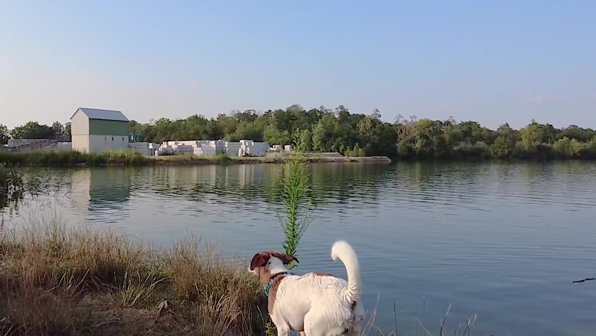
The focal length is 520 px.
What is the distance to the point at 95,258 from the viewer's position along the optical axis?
24.2 feet

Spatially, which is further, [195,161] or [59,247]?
[195,161]

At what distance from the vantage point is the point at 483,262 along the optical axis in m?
13.8

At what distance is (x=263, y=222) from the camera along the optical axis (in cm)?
2027

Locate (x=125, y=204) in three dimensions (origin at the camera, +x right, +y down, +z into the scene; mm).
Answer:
(-8857, 1901, 26429)

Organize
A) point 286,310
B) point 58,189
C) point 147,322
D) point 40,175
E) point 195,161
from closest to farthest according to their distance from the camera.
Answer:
point 286,310
point 147,322
point 58,189
point 40,175
point 195,161

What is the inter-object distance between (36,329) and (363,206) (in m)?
22.3

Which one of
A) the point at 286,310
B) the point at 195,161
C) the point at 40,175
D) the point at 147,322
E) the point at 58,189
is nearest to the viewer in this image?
the point at 286,310

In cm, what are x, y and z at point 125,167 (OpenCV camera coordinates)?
(-2091, -2, 6249)

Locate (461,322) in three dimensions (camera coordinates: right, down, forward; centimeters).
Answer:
(275, 261, 867)

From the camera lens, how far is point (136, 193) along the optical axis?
32.8 metres

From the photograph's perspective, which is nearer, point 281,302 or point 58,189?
point 281,302

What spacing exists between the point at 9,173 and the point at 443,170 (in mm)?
51579

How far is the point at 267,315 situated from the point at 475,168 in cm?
6701

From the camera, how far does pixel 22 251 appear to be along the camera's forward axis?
7.95 meters

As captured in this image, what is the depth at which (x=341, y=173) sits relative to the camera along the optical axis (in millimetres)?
58678

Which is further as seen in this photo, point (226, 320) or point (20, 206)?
point (20, 206)

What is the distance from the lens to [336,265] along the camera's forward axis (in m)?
12.2

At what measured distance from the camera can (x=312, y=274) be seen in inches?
186

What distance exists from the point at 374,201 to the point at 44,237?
71.2 feet

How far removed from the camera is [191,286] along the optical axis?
269 inches

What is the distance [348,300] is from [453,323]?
17.2 ft

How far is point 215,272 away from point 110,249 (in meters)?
1.87
